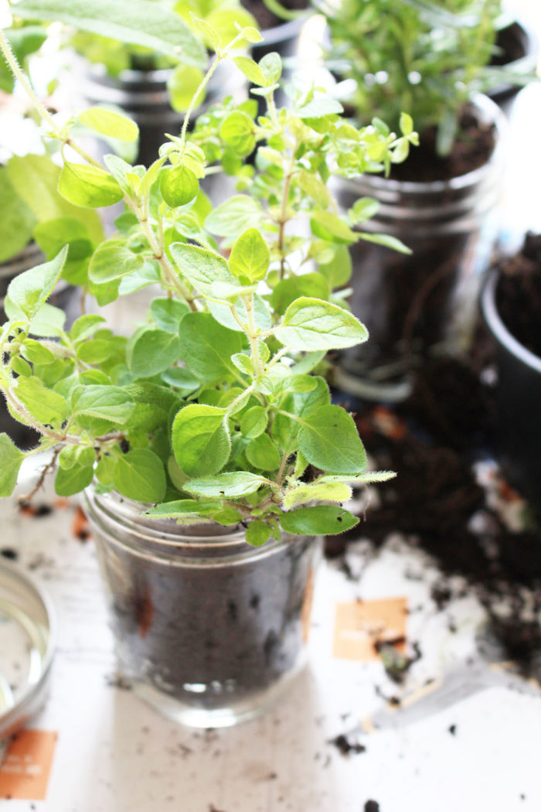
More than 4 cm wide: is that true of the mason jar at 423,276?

yep

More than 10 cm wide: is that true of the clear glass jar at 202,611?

nope

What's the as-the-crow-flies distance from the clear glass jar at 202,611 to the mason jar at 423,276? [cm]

21.2 cm

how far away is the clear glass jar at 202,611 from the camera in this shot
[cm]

38.6 cm

